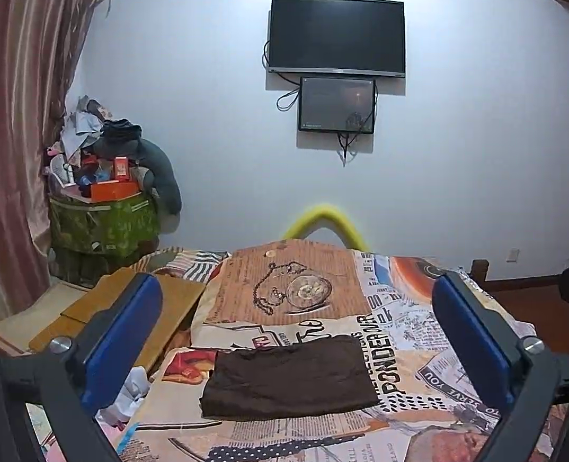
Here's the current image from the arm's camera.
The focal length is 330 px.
Out of the point at [169, 177] and the point at [349, 331], which one is the farther away?
Answer:
point at [169, 177]
depth from camera for the point at [338, 215]
I need it in metres. Digits only.
Answer:
1.78
What's the distance between the point at [361, 128] and the point at [375, 184]? I need it in metres. Digits only.
Answer:
0.33
Checking: how far is the point at [77, 102] from my camera right now? I need it in metres. Digits only.
Answer:
1.72
depth of the point at [361, 128]
I need it in metres. Digits only.
Answer:
1.57
Estimate how far from the lens the point at [375, 184] is. I need it in metres. Digits only.
Answer:
1.72
Give me the range from the camera to the point at [527, 277]. I need it in metres. Digits only.
Answer:
1.77
